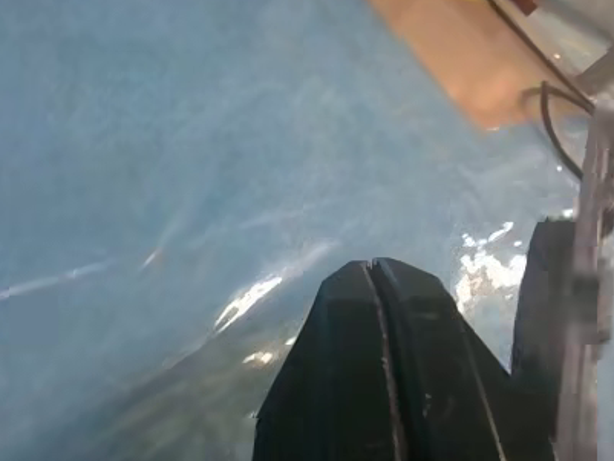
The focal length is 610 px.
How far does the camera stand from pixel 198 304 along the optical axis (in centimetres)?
14.6

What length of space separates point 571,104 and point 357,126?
0.41 m

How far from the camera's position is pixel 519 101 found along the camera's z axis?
471mm

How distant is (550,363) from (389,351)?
0.03 meters

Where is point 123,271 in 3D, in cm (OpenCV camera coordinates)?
(-4.2, 0.9, 13.8)

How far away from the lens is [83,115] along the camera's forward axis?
0.16m

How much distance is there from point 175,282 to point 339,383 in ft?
0.28

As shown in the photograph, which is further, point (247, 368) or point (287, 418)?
point (247, 368)

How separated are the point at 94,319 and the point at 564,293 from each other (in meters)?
0.09

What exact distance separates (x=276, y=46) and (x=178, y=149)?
108 millimetres

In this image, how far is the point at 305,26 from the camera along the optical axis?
0.998 ft

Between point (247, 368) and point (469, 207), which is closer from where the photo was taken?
point (247, 368)

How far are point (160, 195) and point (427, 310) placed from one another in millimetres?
101

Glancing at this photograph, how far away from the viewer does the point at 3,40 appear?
0.16 metres

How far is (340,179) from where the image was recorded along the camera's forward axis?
0.23 m

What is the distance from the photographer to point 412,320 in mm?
76

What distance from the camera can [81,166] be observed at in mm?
150

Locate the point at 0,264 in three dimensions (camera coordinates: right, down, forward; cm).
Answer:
(-6.1, 0.7, 12.0)

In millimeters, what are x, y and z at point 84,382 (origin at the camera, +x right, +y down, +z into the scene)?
(-43, 29, 116)

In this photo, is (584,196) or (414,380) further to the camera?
(584,196)

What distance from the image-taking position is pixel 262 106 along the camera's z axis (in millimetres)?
227

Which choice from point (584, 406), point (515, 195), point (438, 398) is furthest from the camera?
point (515, 195)

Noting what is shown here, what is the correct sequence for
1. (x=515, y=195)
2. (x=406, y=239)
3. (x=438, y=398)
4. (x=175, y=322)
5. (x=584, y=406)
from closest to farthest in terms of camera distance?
1. (x=438, y=398)
2. (x=584, y=406)
3. (x=175, y=322)
4. (x=406, y=239)
5. (x=515, y=195)
